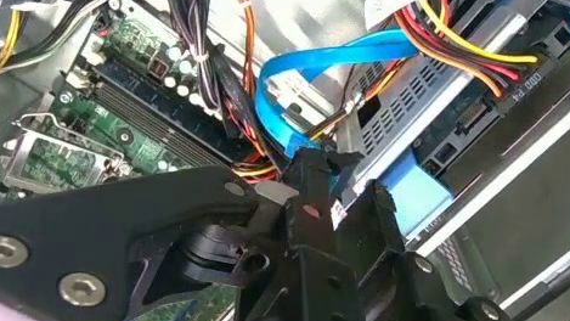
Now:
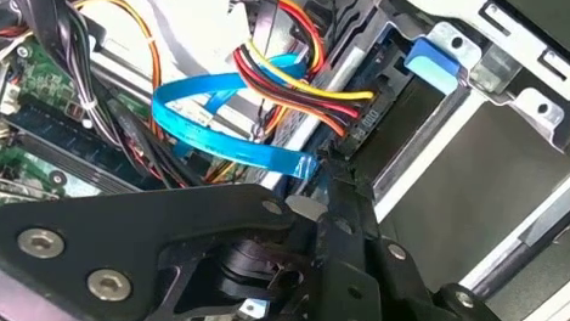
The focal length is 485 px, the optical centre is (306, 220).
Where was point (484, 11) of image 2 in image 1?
out of view
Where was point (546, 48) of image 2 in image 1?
out of view
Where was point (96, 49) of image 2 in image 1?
hidden
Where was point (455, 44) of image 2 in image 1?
out of view
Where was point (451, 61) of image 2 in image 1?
out of view
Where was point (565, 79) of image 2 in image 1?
out of view
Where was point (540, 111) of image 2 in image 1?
out of view
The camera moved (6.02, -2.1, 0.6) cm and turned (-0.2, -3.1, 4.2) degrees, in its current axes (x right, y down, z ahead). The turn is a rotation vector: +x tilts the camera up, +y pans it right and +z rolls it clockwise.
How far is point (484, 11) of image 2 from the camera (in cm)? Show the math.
Same point in image 1: out of view, so can't triangulate
Estimated depth ≈ 12.6 cm
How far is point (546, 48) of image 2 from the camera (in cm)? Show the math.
Same point in image 1: out of view, so can't triangulate
Estimated depth ≈ 13.1 cm
